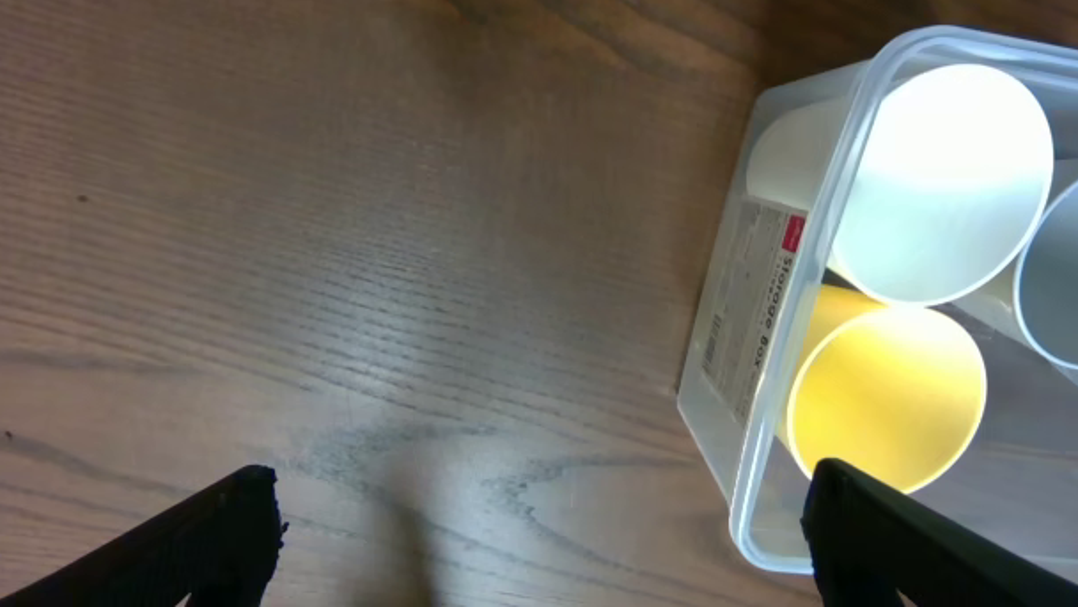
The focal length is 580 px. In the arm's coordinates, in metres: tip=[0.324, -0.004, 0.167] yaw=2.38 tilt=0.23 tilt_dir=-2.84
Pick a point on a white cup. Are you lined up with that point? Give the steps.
White cup: at (949, 190)
Going straight down, the gripper lands at: (485, 265)
Error right in the picture ≈ 0.154 m
Error up in the picture ≈ 0.041 m
Picture right, in the arm's axes = (cos(yaw), sin(yaw)) = (cos(2.38), sin(2.38)) = (-0.724, 0.690)
Picture up, in the arm's axes = (-sin(yaw), cos(yaw)) = (-0.690, -0.724)
Move = error right × picture right + error up × picture up = 0.154 × (-0.724, 0.690) + 0.041 × (-0.690, -0.724) = (-0.140, 0.077) m
Goal = tip + move = (0.324, -0.004) + (-0.140, 0.077) = (0.184, 0.073) m
Distance to move = √((-0.140)² + 0.077²) = 0.160 m
Lined up (within 0.02 m)? 0.160 ≥ 0.02, so no
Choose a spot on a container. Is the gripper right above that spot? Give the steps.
Container: at (1013, 490)
Going straight down, the gripper lands at: (485, 265)
Error right in the picture ≈ 0.306 m
Error up in the picture ≈ -0.140 m
Picture right, in the arm's axes = (cos(yaw), sin(yaw)) = (cos(2.38), sin(2.38)) = (-0.724, 0.690)
Picture up, in the arm's axes = (-sin(yaw), cos(yaw)) = (-0.690, -0.724)
Move = error right × picture right + error up × picture up = 0.306 × (-0.724, 0.690) + (-0.140) × (-0.690, -0.724) = (-0.125, 0.312) m
Goal = tip + move = (0.324, -0.004) + (-0.125, 0.312) = (0.199, 0.308) m
Distance to move = √((-0.125)² + 0.312²) = 0.336 m
Lined up (within 0.02 m)? 0.336 ≥ 0.02, so no
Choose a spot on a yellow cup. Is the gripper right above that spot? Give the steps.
Yellow cup: at (890, 382)
Going straight down, the gripper lands at: (485, 265)
Error right in the picture ≈ 0.165 m
Error up in the picture ≈ -0.040 m
Picture right, in the arm's axes = (cos(yaw), sin(yaw)) = (cos(2.38), sin(2.38)) = (-0.724, 0.690)
Picture up, in the arm's axes = (-sin(yaw), cos(yaw)) = (-0.690, -0.724)
Move = error right × picture right + error up × picture up = 0.165 × (-0.724, 0.690) + (-0.040) × (-0.690, -0.724) = (-0.092, 0.143) m
Goal = tip + move = (0.324, -0.004) + (-0.092, 0.143) = (0.232, 0.139) m
Distance to move = √((-0.092)² + 0.143²) = 0.170 m
Lined up (within 0.02 m)? 0.170 ≥ 0.02, so no
